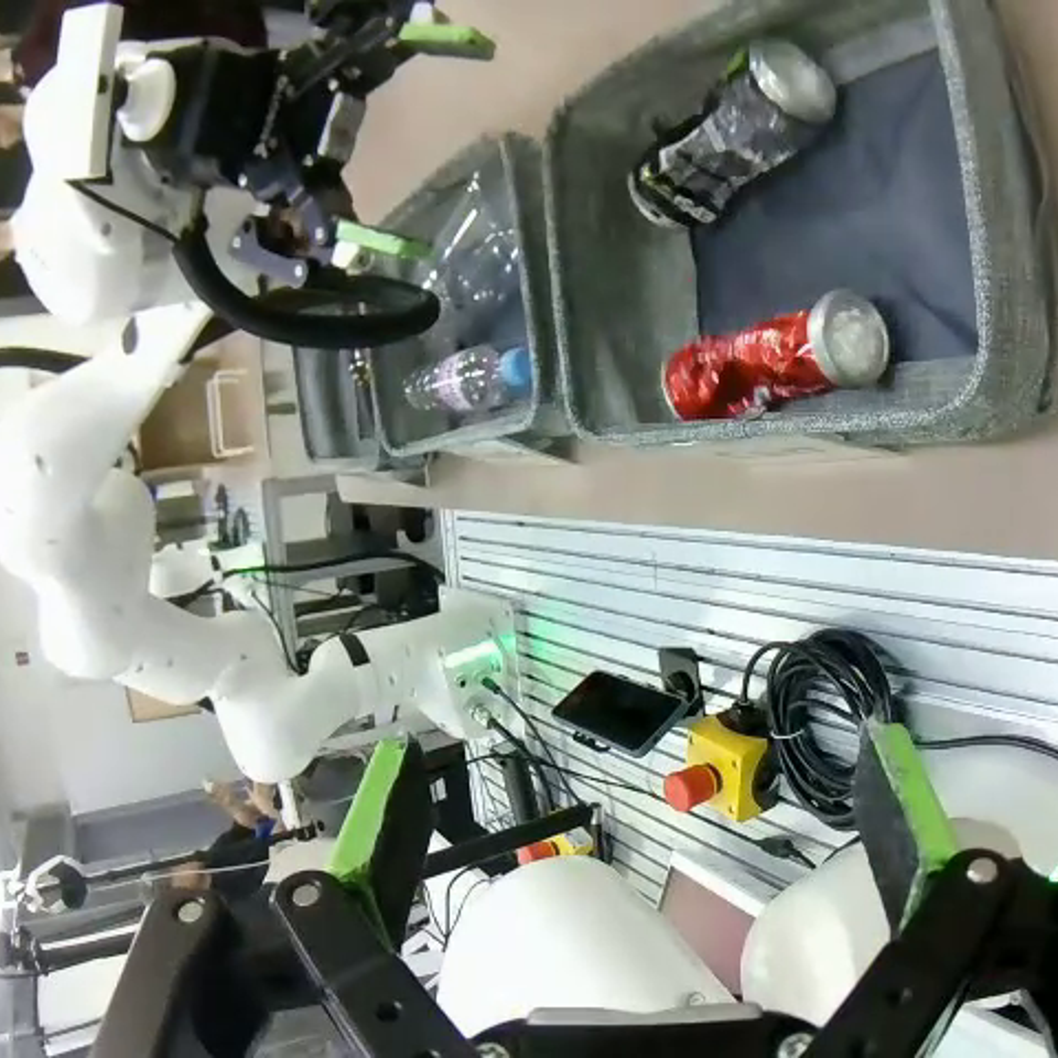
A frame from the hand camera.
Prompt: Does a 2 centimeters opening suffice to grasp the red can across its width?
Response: No

